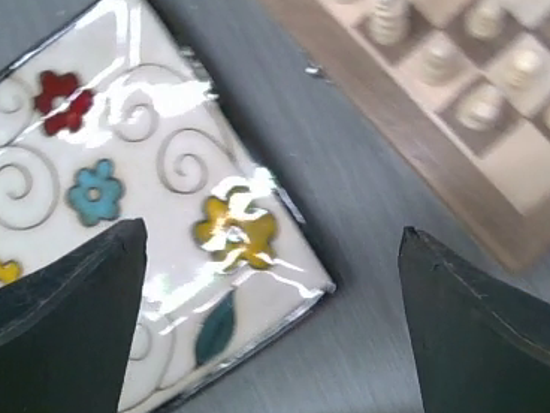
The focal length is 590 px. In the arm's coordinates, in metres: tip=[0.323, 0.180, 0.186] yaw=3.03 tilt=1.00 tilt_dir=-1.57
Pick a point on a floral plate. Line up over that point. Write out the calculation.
Floral plate: pixel (97, 129)
Where the gripper would land: (331, 235)
Error right in the image ≈ -0.133 m
Error up in the image ≈ 0.059 m
Image right, in the arm's axes = (cos(yaw), sin(yaw)) = (cos(3.03), sin(3.03)) = (-0.994, 0.111)
Image up, in the arm's axes = (-sin(yaw), cos(yaw)) = (-0.111, -0.994)
Move = error right × image right + error up × image up = -0.133 × (-0.994, 0.111) + 0.059 × (-0.111, -0.994) = (0.126, -0.073) m
Target = tip + move = (0.323, 0.180) + (0.126, -0.073) = (0.449, 0.107) m
Length of the move = √(0.126² + (-0.073)²) = 0.146 m
Lined up to begin with (within 0.02 m)? 0.146 ≥ 0.02, so no
